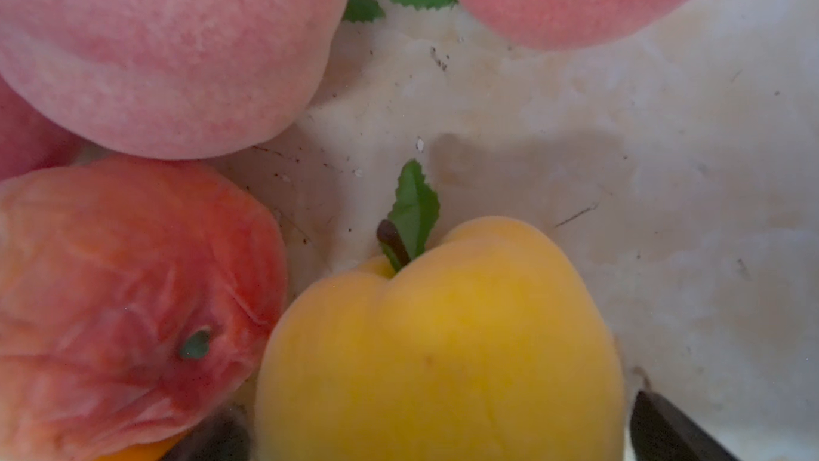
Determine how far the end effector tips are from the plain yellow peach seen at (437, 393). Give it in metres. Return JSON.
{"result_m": 0.029}
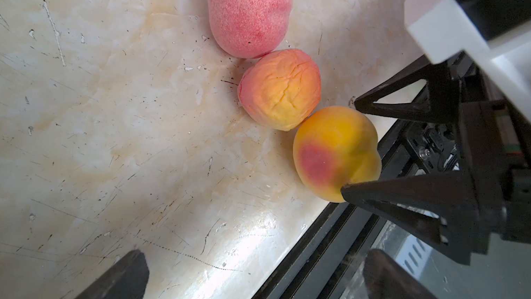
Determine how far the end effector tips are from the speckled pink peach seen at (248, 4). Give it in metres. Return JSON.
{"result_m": 0.173}
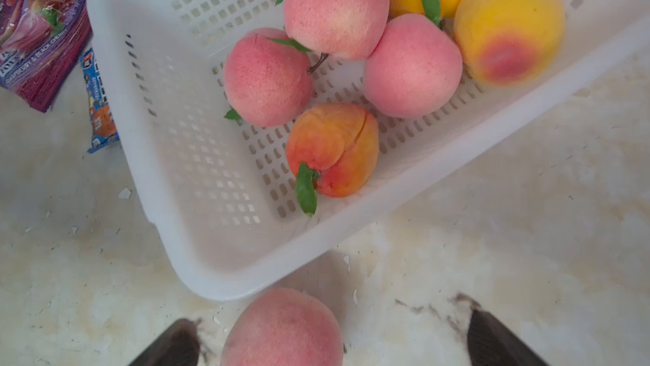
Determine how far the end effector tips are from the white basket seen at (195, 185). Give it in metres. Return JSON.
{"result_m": 0.160}
